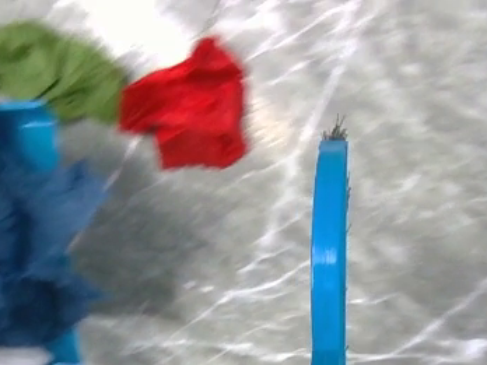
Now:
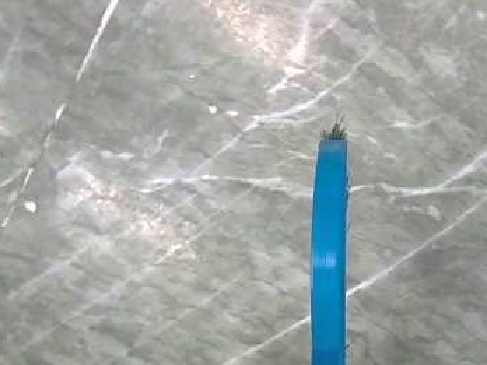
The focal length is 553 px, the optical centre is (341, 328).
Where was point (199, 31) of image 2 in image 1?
[178, 220]
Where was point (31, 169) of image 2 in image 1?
hidden
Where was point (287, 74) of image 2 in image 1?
[257, 258]
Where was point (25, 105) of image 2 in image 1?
hidden
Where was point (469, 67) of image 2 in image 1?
[417, 256]
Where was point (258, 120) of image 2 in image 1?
[230, 295]
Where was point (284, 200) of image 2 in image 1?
[253, 363]
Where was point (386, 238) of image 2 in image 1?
out of view
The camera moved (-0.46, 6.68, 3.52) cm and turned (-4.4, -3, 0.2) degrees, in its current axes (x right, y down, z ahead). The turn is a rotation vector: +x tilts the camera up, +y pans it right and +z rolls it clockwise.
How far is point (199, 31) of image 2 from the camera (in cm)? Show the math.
In image 1: (178, 220)
Lens distortion: small
Corrected for the turn = (178, 220) rotated by (4.4, 3, -0.2) degrees = (206, 178)
Shift in y = 178 - 31 = 147 px
Pixels from centre = 178 - 328 = -150 px
Depth = (focal length * move down - pixels from centre * move ahead) / shift = (553 * 6.68 - (-150) * 3.52) / 147 = (3694.04 - (-528)) / 147 = 4222.04 / 147 = 28.7 cm
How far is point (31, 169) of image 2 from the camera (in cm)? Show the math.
In image 1: hidden, so can't triangulate
Estimated depth ~ 30.8 cm
